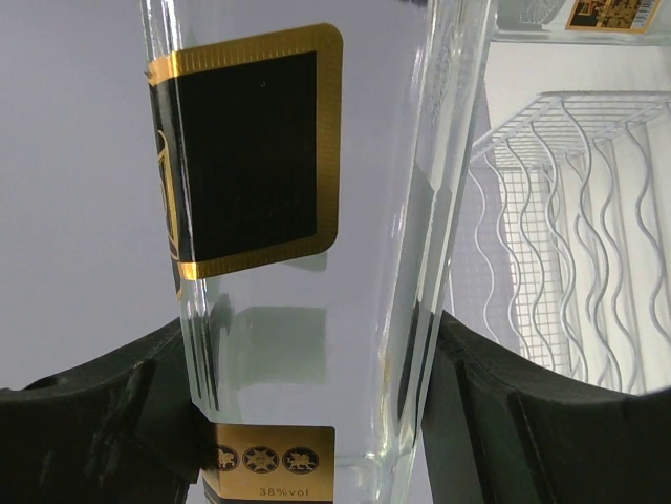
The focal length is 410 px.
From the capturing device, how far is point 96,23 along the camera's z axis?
0.484 metres

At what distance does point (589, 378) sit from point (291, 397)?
49.7 cm

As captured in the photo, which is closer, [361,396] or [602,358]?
[361,396]

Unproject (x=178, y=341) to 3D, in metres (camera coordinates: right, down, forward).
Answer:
(-0.040, 0.021, 0.101)

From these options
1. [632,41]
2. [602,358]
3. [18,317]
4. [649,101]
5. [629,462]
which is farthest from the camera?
[18,317]

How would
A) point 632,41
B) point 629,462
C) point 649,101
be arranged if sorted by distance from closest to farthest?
point 629,462, point 632,41, point 649,101

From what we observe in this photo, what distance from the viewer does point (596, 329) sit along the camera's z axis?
46.3cm

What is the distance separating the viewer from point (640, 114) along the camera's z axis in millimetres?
393

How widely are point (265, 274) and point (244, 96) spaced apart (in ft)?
0.117

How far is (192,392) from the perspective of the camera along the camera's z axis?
0.104m

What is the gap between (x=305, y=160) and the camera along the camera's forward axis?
80 mm

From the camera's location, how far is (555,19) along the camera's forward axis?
311 millimetres

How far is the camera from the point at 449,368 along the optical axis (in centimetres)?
9.4

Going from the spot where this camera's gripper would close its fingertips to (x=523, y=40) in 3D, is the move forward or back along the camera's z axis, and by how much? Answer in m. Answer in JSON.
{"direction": "forward", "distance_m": 0.182}

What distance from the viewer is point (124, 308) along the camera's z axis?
0.553 meters

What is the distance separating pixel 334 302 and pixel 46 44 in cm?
58.7

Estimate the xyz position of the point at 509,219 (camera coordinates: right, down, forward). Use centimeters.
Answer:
(24.1, -5.2, 57.7)

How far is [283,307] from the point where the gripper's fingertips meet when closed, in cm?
5.9

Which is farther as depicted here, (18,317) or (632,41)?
(18,317)

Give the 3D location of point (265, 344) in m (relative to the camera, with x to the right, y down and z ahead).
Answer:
(-0.016, 0.020, 0.093)

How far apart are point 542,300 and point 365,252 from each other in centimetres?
53.9

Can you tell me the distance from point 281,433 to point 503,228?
54.3 cm

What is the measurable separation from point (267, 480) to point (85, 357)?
0.548 metres

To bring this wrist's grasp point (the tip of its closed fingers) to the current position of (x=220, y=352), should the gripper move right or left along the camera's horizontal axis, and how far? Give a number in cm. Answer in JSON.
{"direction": "left", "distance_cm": 2.1}

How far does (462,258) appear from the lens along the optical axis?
22.97 inches

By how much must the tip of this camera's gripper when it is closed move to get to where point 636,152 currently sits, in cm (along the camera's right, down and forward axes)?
(30.4, -12.2, 25.5)

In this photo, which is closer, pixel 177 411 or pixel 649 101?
pixel 177 411
